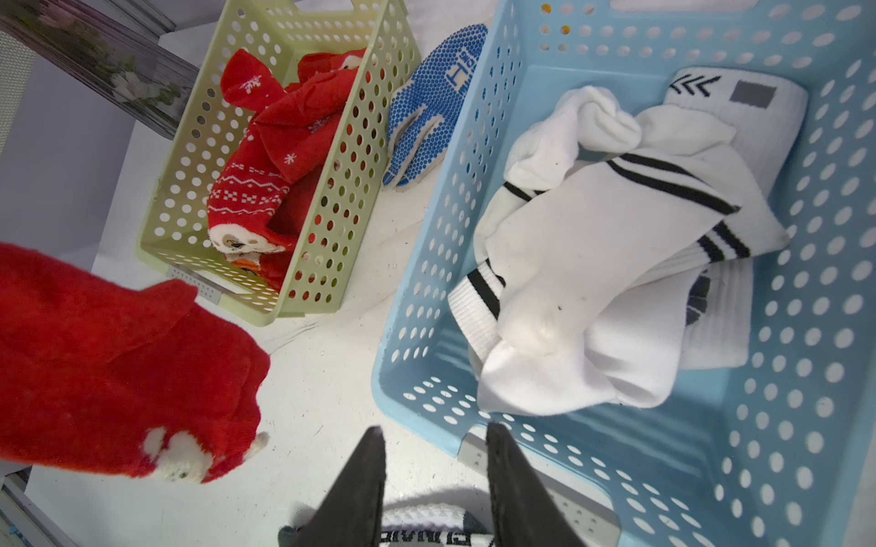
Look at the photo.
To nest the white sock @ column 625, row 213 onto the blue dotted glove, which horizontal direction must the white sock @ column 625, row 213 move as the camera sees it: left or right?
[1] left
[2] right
1

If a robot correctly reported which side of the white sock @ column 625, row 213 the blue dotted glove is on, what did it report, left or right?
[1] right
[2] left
2

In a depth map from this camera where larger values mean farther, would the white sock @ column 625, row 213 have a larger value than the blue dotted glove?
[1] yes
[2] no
2

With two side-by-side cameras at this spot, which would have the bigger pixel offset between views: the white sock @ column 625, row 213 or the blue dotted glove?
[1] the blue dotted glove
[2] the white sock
2

